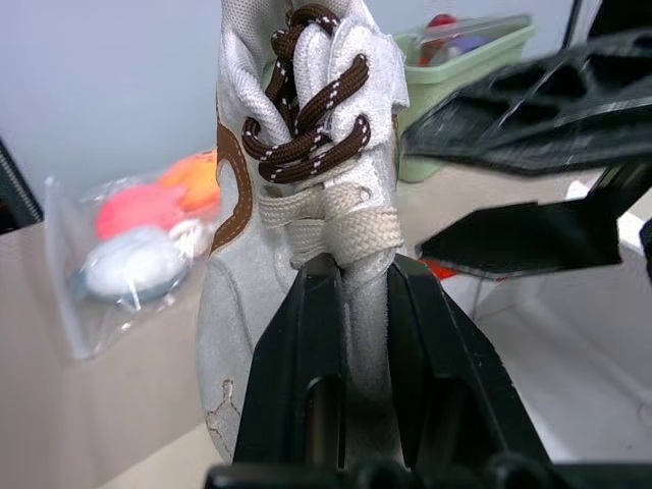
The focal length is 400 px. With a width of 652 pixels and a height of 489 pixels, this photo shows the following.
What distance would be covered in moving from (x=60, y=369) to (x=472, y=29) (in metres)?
0.600

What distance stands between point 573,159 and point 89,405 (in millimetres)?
322

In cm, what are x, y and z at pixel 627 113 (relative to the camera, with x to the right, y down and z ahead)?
(5.9, -2.6, 7.8)

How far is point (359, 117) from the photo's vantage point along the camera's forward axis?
8.9cm

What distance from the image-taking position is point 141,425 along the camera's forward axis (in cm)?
26.7

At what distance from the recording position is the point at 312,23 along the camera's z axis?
3.83 inches

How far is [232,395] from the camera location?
105 millimetres

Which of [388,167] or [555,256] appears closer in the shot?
[388,167]

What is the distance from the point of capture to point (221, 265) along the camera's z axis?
0.122 metres

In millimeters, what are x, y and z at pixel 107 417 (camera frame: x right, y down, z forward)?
(-148, 116, 273)

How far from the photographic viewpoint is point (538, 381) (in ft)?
0.873

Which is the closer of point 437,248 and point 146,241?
point 437,248

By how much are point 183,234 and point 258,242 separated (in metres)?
0.281

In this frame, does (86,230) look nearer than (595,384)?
No

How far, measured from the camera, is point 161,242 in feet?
1.201

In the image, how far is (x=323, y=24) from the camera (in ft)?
0.314

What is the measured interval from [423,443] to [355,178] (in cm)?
5.4

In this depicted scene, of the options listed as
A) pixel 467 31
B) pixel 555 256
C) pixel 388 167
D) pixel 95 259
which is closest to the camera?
pixel 388 167

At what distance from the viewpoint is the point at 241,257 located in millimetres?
118

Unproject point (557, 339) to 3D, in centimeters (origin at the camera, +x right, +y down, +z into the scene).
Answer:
(17.2, 6.8, 29.3)

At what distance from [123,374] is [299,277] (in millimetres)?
283

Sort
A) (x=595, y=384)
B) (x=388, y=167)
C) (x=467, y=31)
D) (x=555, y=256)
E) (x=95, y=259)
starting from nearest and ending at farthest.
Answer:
(x=388, y=167) → (x=555, y=256) → (x=595, y=384) → (x=95, y=259) → (x=467, y=31)
